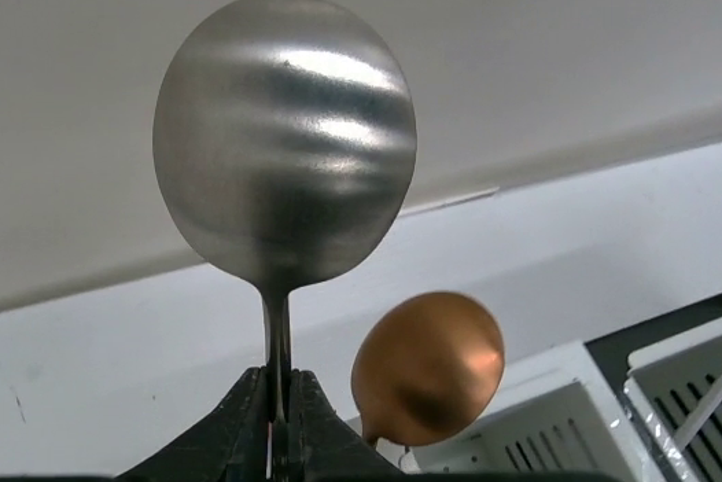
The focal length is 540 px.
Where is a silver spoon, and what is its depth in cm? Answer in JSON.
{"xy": [284, 136], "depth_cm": 10.7}
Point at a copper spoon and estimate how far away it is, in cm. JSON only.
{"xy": [427, 367], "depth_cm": 16.0}
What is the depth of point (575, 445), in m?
0.22
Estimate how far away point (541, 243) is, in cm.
39.0
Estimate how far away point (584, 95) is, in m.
0.35
